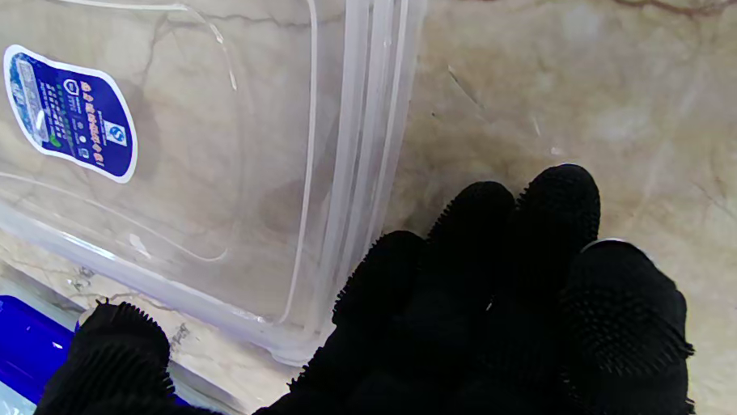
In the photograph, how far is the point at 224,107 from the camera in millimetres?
132

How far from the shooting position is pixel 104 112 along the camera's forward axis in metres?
0.15

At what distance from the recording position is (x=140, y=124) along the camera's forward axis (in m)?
0.15

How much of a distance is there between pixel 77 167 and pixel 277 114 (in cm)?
9.8

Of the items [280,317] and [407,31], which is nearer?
[407,31]

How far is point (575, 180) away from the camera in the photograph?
0.10 m

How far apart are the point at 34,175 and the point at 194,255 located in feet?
0.27

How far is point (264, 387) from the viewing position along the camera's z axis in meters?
0.19

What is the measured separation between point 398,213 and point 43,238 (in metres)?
0.18

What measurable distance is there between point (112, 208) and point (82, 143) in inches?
1.05

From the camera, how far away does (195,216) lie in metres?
0.16

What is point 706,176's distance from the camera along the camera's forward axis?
0.315ft

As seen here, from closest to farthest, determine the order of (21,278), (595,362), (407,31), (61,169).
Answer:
(595,362), (407,31), (61,169), (21,278)

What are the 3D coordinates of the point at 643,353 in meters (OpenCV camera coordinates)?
(0.048, 0.025, 0.077)

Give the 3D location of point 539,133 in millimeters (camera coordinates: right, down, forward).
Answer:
(39, -17, 104)

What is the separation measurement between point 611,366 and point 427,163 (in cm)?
6.2

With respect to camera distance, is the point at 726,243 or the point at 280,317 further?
the point at 280,317

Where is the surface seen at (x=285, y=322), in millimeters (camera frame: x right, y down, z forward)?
(-32, 43, 164)

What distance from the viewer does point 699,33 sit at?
8.7 cm

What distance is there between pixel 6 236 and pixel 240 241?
14.9 cm

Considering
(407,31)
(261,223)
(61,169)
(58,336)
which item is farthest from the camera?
(58,336)

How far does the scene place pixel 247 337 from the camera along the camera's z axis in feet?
0.58

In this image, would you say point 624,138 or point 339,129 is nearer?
point 624,138
